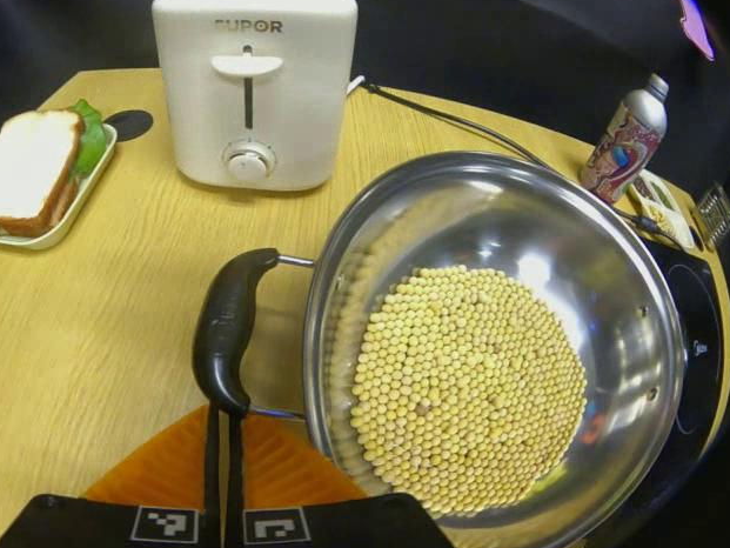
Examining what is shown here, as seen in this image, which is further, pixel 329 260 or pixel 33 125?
pixel 33 125

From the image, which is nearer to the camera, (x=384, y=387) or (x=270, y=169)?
(x=384, y=387)

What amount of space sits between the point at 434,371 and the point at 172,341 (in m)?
0.151

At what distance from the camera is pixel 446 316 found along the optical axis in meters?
0.236

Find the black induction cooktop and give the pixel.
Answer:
[697,351]

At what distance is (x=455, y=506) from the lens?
172mm

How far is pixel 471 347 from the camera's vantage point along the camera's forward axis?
22.9 centimetres

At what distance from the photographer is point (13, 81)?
0.965 feet

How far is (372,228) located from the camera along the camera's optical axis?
195 millimetres

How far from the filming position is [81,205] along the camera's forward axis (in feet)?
0.672

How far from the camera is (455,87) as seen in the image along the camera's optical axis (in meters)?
0.492

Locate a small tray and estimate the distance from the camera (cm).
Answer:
(72,212), 18.9 cm

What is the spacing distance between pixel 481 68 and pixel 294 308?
19.42 inches

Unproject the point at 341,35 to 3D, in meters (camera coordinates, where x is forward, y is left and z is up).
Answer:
(0.165, 0.001, 0.143)

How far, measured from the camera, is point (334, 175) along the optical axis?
0.290 metres

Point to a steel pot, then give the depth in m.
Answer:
(495, 351), 0.232 m

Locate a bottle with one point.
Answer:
(623, 142)

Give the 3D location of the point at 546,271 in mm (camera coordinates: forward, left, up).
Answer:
(263, -140, 0)

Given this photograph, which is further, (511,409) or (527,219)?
(527,219)

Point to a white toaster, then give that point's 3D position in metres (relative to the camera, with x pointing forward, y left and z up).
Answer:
(255, 94), at (0.181, 0.054, 0.114)

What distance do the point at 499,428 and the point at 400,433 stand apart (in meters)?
0.065

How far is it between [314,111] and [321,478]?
8.14 inches

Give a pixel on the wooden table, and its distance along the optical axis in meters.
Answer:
(13,376), 0.137 meters
